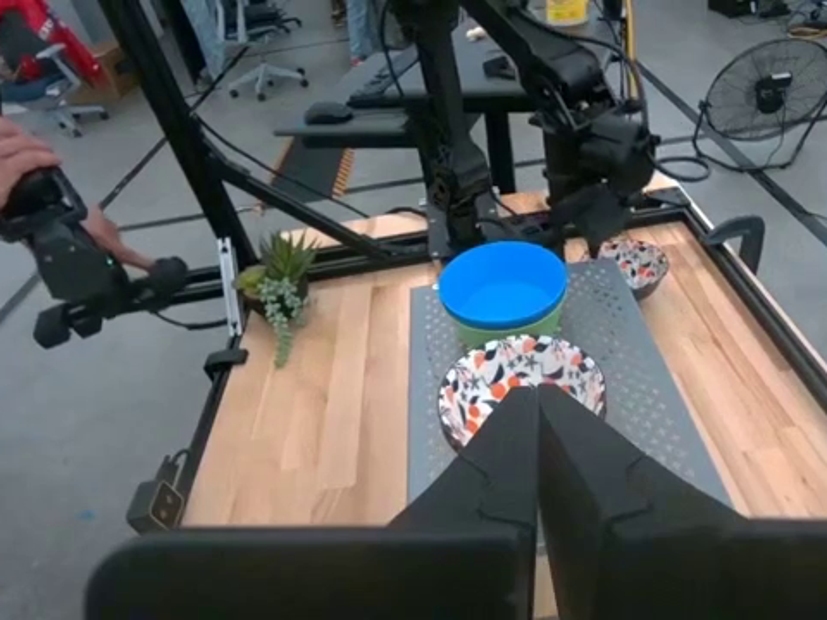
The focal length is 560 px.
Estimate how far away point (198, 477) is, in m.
0.655
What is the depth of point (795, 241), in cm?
225.3
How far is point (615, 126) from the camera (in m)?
0.585
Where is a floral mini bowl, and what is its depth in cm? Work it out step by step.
Pixel: (519, 360)
Opposite edges: (438, 404), (597, 366)
Apparent size = √((597 − 438)² + (404 − 366)²) = 163 px
True size ≈ 12.0 cm
Depth = focal length × true size / apparent size = 560 × 12.0 / 163 = 41.2 cm
